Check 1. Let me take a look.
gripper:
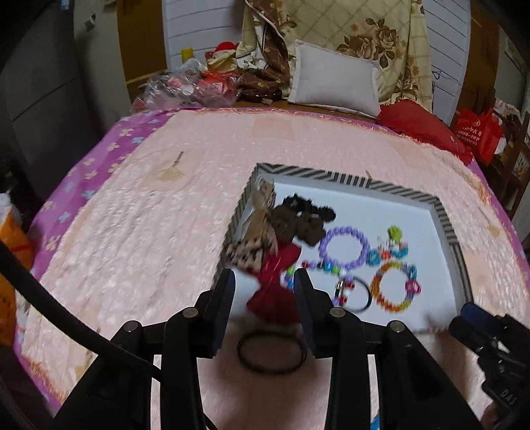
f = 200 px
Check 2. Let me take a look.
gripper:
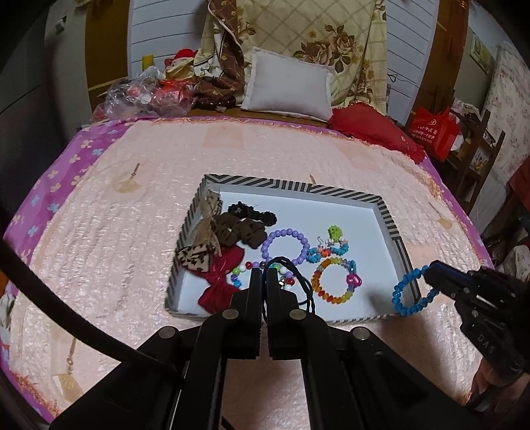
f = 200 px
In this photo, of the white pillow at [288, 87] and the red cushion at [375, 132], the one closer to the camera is the red cushion.
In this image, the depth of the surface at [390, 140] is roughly 60 centimeters.
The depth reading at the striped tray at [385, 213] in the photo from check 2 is 33 centimeters.
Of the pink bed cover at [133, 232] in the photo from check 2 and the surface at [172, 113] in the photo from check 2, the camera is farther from the surface at [172, 113] in the photo from check 2.
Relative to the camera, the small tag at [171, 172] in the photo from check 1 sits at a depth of 35 centimeters.
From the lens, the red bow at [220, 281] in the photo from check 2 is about 22 centimeters away.
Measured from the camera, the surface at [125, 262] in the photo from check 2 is 24 centimeters away.
